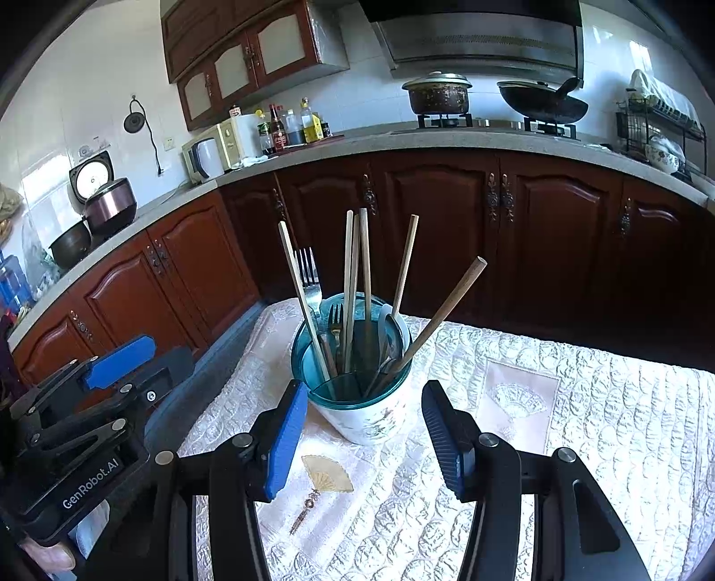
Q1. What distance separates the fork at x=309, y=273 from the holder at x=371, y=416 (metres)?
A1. Close to 0.159 metres.

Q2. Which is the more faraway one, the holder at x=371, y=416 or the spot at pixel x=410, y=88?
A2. I'd go with the spot at pixel x=410, y=88.

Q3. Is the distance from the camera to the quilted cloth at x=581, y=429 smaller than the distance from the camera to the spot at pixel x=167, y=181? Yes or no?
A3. Yes.

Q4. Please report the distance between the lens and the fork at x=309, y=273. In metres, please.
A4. About 0.289 metres from the camera.

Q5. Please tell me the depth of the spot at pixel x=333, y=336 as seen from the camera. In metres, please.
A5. About 0.310 metres from the camera.

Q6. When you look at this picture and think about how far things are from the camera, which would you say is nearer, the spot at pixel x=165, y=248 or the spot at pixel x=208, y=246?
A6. I'd say the spot at pixel x=165, y=248.

